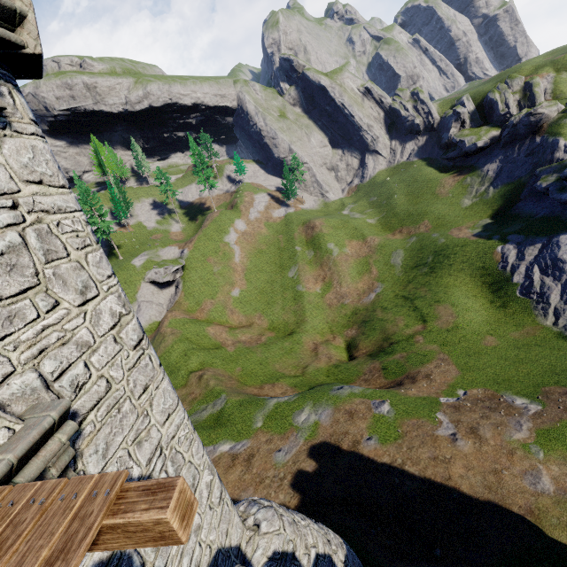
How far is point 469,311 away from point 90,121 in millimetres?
87698

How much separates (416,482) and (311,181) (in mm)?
68061

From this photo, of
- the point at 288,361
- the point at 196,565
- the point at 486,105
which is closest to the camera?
the point at 196,565

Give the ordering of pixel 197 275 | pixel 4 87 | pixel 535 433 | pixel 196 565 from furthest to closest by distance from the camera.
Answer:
pixel 197 275
pixel 535 433
pixel 196 565
pixel 4 87

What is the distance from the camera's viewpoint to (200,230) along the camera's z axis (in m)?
61.1

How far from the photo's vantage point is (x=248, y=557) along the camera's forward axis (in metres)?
8.00

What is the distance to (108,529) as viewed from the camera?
2006 mm

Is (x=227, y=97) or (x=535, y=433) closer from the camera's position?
(x=535, y=433)

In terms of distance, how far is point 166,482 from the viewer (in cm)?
213

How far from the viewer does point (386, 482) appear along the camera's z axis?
60.1 ft

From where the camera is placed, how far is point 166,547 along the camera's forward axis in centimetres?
530

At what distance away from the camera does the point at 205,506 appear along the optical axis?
6.75 m

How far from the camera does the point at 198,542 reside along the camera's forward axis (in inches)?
245

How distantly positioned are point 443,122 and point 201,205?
60596 mm

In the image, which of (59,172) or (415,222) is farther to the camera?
(415,222)

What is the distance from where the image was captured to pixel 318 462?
20.7m

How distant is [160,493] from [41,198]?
182 inches

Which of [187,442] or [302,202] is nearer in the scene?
[187,442]

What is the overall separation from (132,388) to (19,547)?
11.7 ft

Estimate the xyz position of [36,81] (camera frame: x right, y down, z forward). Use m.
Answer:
(-54.50, -44.52, 62.62)

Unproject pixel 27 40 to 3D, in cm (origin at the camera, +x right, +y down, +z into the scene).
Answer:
(-381, -361, 421)

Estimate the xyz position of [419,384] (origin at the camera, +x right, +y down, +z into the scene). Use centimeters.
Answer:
(1321, 977, 2755)

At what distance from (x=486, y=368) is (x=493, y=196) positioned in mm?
36172
